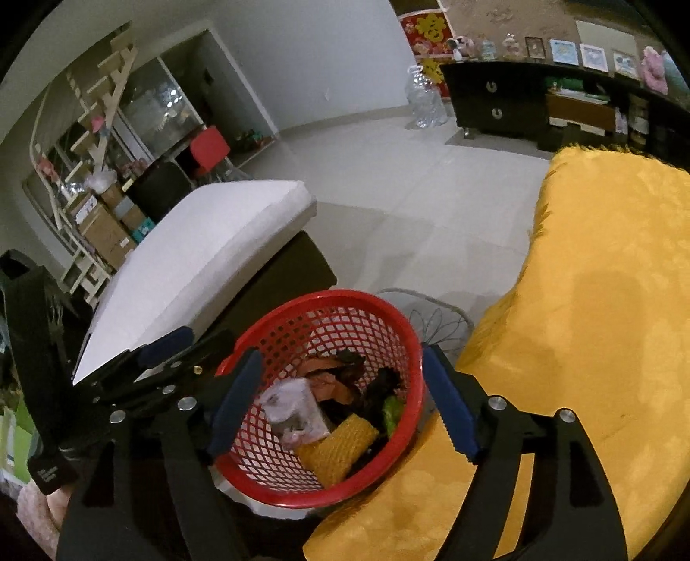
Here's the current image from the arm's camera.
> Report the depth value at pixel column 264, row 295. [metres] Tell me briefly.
Around 0.536 meters.
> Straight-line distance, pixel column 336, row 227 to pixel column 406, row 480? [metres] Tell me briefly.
Somewhere around 1.054 meters.
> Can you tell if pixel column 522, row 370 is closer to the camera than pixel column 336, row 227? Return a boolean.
true
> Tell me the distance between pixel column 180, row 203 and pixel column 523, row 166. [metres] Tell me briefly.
Approximately 1.430 meters.
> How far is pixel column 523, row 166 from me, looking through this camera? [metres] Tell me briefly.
About 0.861 meters.
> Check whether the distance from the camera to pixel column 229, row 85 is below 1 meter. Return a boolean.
false
